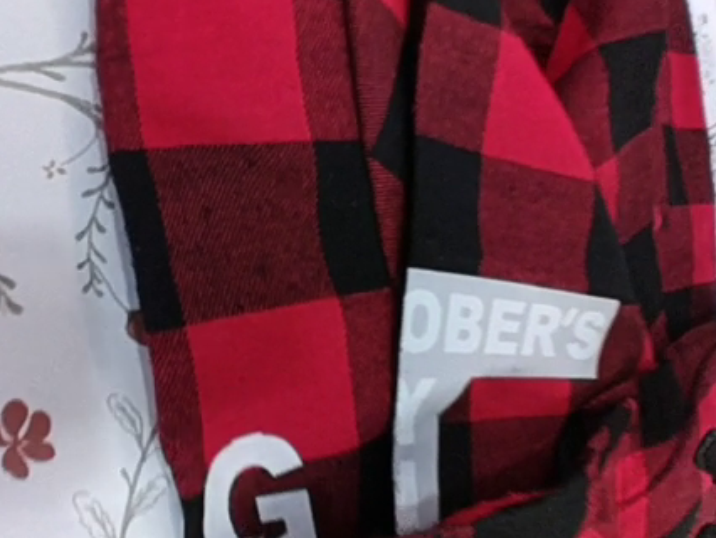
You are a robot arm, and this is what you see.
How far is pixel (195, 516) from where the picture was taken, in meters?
The distance between the lens and pixel (195, 516) is 0.116 m.
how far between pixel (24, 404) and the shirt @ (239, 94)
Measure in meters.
Pixel (24, 404) and the shirt @ (239, 94) are 0.082 m apart.
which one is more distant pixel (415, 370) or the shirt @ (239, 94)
Seen from the camera, of pixel (415, 370) and the shirt @ (239, 94) the further one is pixel (415, 370).
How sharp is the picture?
Slightly soft, but the checks are clear.
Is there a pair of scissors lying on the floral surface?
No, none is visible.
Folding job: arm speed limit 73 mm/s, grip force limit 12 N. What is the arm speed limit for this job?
73 mm/s
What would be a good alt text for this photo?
A red and black checked garment with pale printed lettering lies on a white floral surface.
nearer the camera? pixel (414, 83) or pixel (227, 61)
Weighing pixel (414, 83) against pixel (227, 61) for camera distance, the nearer is pixel (227, 61).
